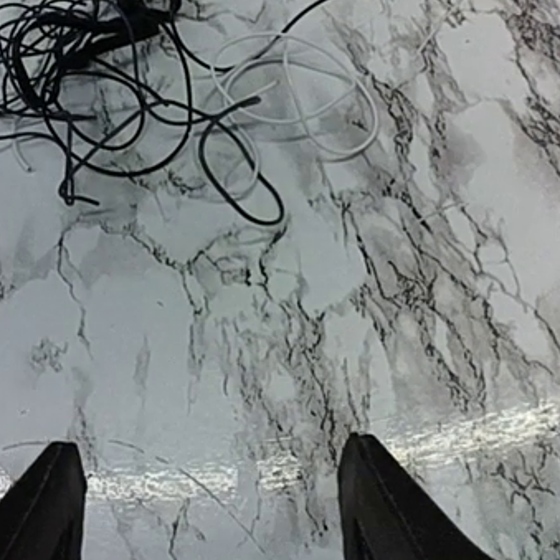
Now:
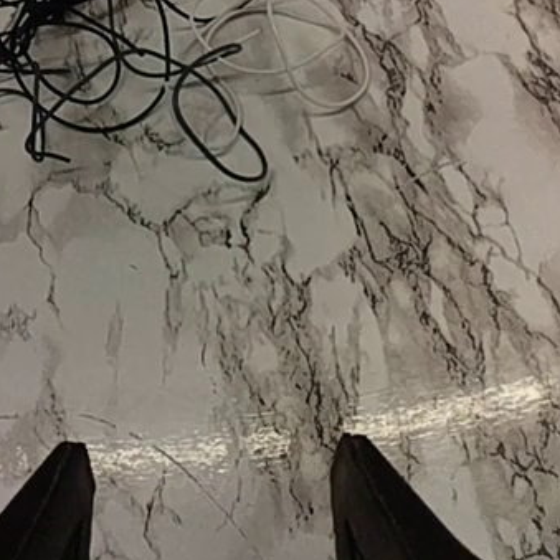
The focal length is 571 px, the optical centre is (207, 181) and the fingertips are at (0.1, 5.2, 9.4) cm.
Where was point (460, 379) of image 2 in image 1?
[462, 405]
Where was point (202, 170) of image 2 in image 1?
[223, 213]
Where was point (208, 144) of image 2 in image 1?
[228, 189]
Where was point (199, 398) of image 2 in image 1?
[221, 425]
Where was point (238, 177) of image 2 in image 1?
[257, 220]
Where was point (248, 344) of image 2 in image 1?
[267, 375]
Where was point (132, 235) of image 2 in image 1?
[158, 273]
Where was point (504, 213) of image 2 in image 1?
[504, 251]
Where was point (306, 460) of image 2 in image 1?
[320, 481]
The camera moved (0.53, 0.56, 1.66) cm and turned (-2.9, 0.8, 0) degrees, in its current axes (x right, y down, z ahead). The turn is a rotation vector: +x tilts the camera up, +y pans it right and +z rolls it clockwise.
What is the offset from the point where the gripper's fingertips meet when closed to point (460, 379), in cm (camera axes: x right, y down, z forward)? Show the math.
In image 1: (462, 405)
Lens distortion: too large to triangulate
Depth: about 17.3 cm
Right of the camera: about 8.6 cm
Down from the camera: about 6.7 cm
Offset = (right, down, depth) - fingertips = (8.6, 6.7, 17.3) - (0.1, 5.2, 9.4) = (8.5, 1.5, 7.9) cm
Is that point where the fingertips would close? no
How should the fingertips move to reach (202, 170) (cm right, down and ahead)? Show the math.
In image 1: (223, 213)
Lens distortion: small
Without the rotation = (223, 213) rotated by (2.9, -0.8, 0) degrees = (215, 184)
Parallax in y = 184 - 170 = 14 px
Pixels from centre = 184 - 181 = 3 px
Depth = (focal length * move down - pixels from centre * move ahead) / parallax = (571 * 0.56 - 3 * 1.66) / 14 = (319.76 - 4.98) / 14 = 314.78 / 14 = 22.5 cm
Right of the camera = (x - centre x) * depth / focal length = (202 - 207) * 22.5 / 571 = -0.2 cm
Down from the camera = (y - centre y) * depth / focal length = (170 - 181) * 22.5 / 571 = -0.4 cm
Offset = (right, down, depth) - fingertips = (-0.2, -0.4, 22.5) - (0.1, 5.2, 9.4) = (-0.3, -5.6, 13.1) cm
Is that point where the fingertips would close? no
